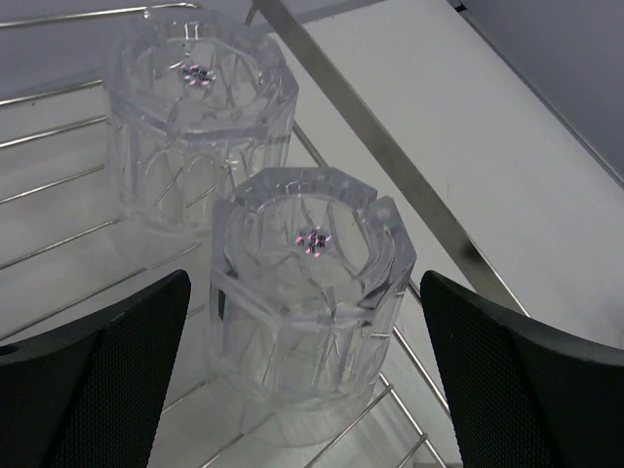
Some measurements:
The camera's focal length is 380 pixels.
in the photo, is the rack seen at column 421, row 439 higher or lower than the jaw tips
lower
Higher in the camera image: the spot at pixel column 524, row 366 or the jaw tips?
the jaw tips
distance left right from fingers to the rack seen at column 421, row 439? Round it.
right by 0.06 metres
